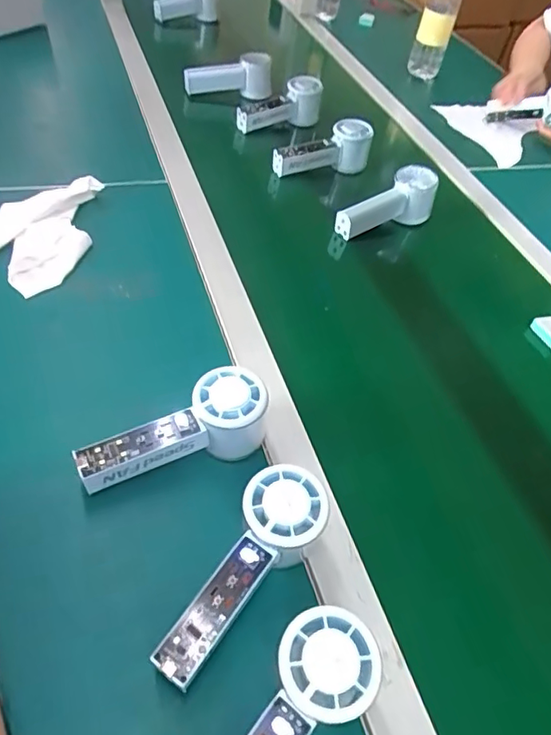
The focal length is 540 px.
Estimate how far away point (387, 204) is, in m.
0.682
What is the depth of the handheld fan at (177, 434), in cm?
43.5
